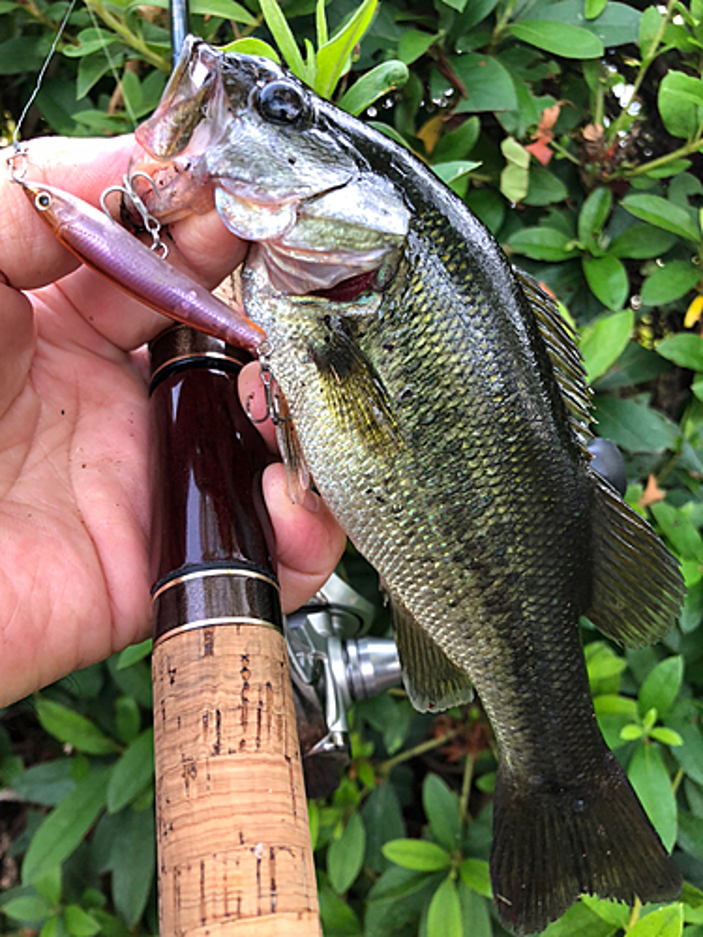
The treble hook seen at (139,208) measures 0.010 m across.
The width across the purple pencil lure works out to 0.009 m.
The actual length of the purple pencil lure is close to 0.052 m.
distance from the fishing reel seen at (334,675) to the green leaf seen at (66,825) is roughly 0.082 m
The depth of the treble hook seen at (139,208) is 0.166 m.
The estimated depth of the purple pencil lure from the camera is 0.162 m.
